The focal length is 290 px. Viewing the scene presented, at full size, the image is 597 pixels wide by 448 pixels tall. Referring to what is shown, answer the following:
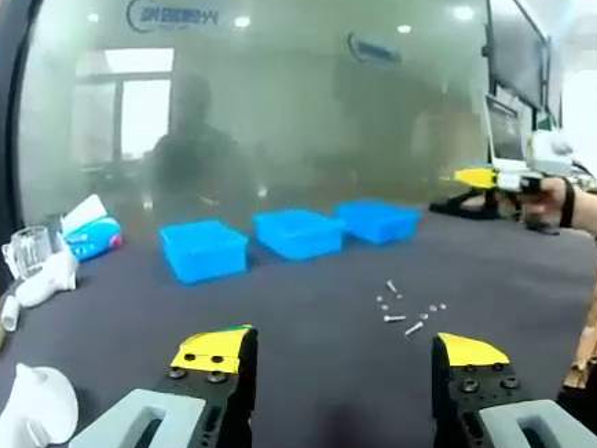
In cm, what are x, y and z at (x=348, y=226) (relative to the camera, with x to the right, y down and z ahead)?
(11.2, 0.5, 64.6)

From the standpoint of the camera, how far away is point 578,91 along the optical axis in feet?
4.461

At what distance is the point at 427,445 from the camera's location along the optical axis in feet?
0.451

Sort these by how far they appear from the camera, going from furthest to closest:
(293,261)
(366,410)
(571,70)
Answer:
(571,70) > (293,261) > (366,410)

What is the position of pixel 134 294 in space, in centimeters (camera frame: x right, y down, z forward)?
(-24.1, 10.1, 36.4)

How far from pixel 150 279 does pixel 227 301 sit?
0.157 m

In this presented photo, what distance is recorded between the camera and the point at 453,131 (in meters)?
1.059

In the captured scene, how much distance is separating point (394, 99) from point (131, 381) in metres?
1.002

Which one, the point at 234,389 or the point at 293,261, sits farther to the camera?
the point at 293,261

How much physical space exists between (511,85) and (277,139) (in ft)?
2.422

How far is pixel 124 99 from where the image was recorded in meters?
0.534

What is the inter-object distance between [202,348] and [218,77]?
682mm

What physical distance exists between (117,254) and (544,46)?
163.4 centimetres

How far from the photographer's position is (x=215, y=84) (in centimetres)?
62.7

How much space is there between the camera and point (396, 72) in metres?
0.863

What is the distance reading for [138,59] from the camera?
1.712 feet

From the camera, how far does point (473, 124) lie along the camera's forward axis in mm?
1126

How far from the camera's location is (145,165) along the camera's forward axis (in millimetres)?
597

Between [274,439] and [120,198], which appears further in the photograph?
[120,198]

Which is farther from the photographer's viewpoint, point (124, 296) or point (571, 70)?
point (571, 70)

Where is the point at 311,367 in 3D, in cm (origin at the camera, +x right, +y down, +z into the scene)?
(0.7, 12.7, 23.6)

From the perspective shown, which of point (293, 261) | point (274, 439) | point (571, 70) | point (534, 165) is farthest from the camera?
point (571, 70)

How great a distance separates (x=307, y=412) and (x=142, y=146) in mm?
624
